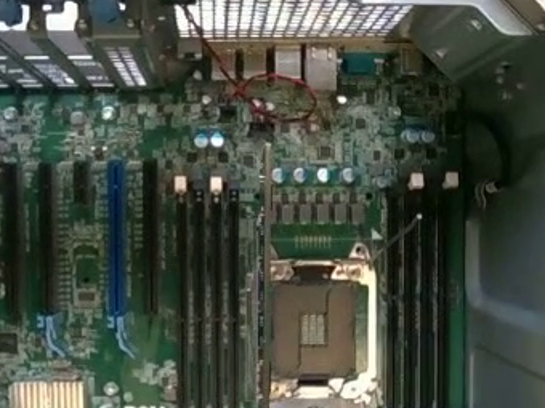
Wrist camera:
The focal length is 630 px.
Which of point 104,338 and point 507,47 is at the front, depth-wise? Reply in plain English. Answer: That would be point 507,47.
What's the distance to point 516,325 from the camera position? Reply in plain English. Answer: Roughly 325mm from the viewpoint.
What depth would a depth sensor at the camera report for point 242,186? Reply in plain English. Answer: Its depth is about 380mm.
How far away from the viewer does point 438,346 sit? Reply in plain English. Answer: Its depth is about 385mm.
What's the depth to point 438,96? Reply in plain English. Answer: Roughly 392mm from the viewpoint.
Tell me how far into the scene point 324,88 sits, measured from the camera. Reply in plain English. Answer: That's 355mm.
